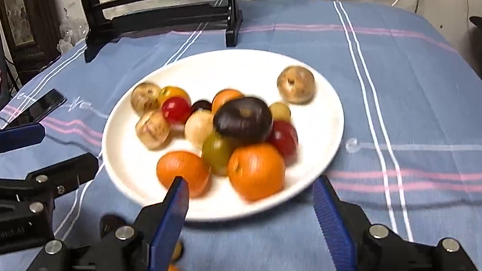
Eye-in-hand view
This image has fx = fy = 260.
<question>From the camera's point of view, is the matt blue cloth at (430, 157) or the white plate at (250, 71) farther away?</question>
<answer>The white plate.</answer>
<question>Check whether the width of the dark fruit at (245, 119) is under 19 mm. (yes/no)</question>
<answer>No.</answer>
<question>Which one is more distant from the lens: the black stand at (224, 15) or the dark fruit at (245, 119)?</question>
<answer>The black stand.</answer>
